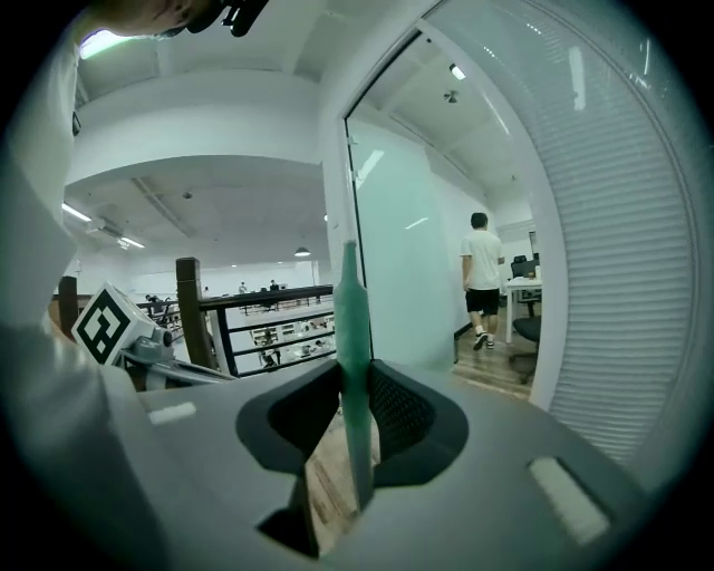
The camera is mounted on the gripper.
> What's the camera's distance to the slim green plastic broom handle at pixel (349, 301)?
About 0.10 m.
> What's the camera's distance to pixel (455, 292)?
About 2.48 m.
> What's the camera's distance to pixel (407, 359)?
About 1.20 m.
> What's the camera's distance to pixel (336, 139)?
About 1.15 m.
